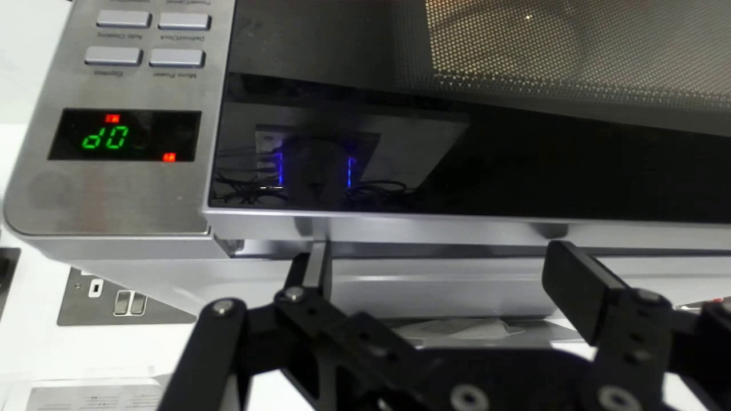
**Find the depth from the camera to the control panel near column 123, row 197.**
14.9 cm

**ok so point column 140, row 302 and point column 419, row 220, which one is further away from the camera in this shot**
point column 140, row 302

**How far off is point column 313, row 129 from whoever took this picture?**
15.6 cm

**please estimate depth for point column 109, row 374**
40.7 cm

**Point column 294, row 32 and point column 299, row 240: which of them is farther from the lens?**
point column 294, row 32

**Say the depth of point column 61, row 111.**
16.0 cm

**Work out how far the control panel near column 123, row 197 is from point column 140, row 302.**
34.3 cm

